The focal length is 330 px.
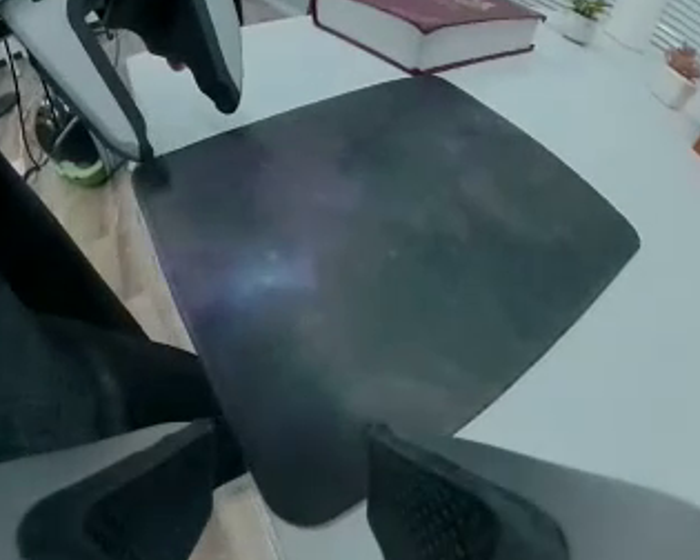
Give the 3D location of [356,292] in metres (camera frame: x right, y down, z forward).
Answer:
(0.003, 0.005, 0.146)

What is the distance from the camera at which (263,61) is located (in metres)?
0.26

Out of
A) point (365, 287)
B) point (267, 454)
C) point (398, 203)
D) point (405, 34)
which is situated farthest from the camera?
point (405, 34)

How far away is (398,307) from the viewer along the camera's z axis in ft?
0.47

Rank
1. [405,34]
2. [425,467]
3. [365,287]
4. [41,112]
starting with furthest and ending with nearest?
[41,112] > [405,34] > [365,287] > [425,467]

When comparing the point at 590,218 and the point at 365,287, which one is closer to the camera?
the point at 365,287

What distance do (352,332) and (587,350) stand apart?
4.47 inches

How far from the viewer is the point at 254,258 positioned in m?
0.15

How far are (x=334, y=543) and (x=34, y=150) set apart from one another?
2091mm

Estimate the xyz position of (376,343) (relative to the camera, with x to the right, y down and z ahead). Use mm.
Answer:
(11, 25, 135)

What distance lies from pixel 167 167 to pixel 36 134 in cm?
136.2

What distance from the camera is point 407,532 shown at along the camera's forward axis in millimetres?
76

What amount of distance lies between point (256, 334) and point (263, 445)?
0.04m

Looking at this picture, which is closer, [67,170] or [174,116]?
[174,116]

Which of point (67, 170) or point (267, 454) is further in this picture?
point (67, 170)

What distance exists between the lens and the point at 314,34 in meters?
0.30

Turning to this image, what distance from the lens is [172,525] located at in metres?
0.07

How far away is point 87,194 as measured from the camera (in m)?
1.10

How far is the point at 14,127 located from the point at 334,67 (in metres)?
2.28

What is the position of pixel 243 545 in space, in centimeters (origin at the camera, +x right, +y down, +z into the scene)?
(-22.9, 64.7, 66.6)

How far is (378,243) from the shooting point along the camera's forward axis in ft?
0.53

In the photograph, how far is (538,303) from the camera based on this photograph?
15.5 cm

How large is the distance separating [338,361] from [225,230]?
83mm
